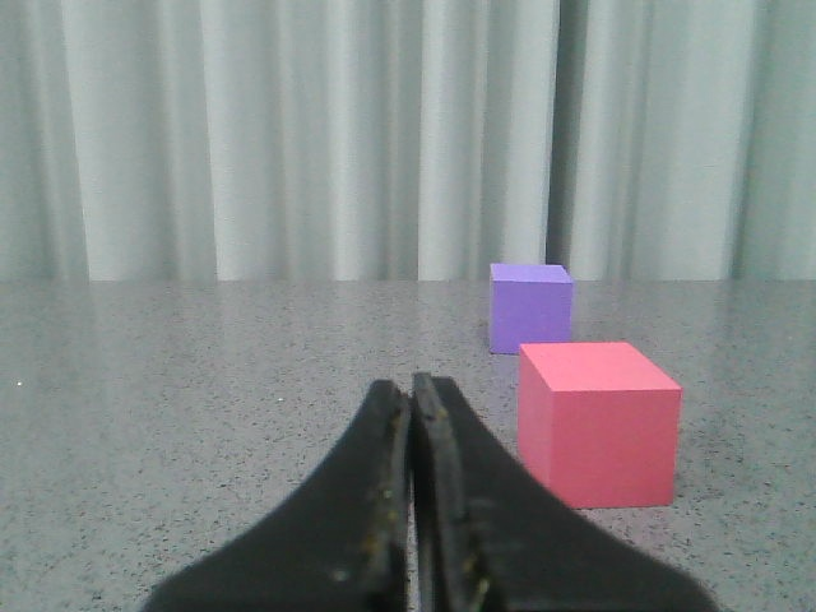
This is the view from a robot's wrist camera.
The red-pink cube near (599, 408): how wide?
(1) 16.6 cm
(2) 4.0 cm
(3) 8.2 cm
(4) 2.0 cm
3
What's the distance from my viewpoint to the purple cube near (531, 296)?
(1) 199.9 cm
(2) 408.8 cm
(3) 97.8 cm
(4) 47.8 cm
4
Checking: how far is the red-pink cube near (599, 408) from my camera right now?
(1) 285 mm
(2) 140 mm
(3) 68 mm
1
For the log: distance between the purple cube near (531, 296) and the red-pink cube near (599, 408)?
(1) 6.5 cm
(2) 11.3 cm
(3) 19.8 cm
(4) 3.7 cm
3
